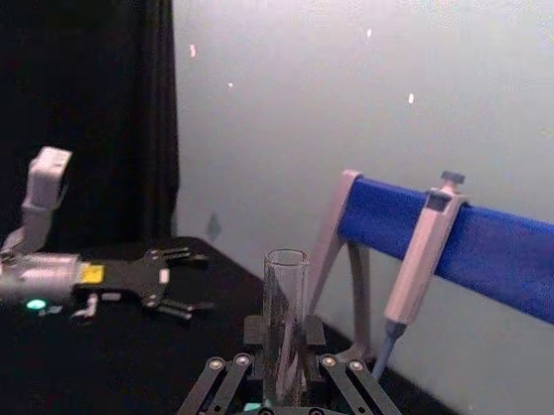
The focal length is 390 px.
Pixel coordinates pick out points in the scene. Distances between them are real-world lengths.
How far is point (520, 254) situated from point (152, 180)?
35.80 inches

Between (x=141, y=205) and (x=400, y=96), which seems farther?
(x=141, y=205)

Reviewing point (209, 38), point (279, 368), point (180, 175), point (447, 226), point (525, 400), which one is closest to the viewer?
point (279, 368)

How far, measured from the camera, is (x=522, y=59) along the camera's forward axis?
390 millimetres

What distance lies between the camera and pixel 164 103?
1.02 meters

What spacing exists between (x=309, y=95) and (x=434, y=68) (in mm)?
220

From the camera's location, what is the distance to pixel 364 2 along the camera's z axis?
53.2 cm

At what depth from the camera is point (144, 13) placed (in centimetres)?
97.9

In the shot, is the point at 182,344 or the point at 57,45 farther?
the point at 57,45

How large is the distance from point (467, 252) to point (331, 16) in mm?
417

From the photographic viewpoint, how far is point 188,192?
3.385ft

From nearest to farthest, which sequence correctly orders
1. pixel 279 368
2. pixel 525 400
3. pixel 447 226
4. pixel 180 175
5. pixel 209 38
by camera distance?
1. pixel 279 368
2. pixel 447 226
3. pixel 525 400
4. pixel 209 38
5. pixel 180 175

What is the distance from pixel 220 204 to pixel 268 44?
0.36m

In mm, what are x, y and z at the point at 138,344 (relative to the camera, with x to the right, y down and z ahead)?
(-192, 189, 535)

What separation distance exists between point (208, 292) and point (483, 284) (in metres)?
0.49

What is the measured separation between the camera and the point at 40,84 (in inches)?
34.25

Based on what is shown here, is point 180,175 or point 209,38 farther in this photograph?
point 180,175

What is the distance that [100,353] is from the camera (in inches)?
19.91

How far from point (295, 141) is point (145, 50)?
57.4 centimetres

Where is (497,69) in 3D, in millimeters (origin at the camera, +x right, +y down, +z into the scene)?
(229, -144, 409)

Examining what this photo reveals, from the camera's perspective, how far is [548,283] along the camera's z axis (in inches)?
11.19

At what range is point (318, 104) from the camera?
0.62 metres

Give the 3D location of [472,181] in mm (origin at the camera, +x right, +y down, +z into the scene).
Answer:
(217, -29, 441)
